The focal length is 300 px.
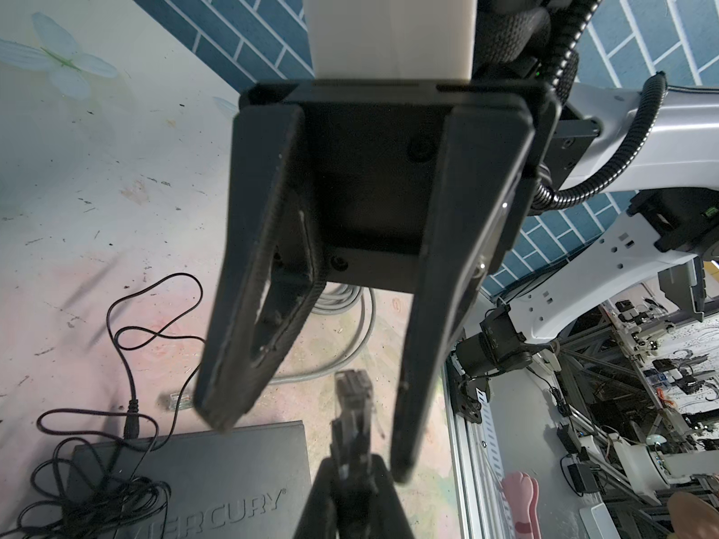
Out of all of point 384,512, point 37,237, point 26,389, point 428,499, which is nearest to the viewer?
point 384,512

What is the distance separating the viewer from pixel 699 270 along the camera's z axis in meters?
0.318

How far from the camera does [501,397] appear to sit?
2.026 ft

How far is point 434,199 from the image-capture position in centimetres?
7.1

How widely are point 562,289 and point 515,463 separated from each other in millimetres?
321

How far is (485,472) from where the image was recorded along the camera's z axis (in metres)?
0.451

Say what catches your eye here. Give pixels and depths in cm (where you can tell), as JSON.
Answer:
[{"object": "switch", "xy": [210, 481], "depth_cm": 19.9}, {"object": "plug", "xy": [352, 401]}]

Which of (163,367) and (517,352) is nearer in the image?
(163,367)

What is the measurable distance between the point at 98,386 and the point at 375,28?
264mm

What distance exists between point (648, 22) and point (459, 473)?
26.61 inches

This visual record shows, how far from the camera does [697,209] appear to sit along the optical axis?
296 millimetres

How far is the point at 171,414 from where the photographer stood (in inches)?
8.83

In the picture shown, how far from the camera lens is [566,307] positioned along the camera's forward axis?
403 millimetres

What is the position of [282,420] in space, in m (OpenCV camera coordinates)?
(-0.074, 0.136, 0.279)

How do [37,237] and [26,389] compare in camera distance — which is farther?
[37,237]

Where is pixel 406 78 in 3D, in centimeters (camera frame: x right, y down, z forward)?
(1.3, -4.8, 8.7)

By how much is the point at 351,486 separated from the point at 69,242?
0.296 metres

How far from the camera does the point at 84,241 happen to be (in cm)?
24.8
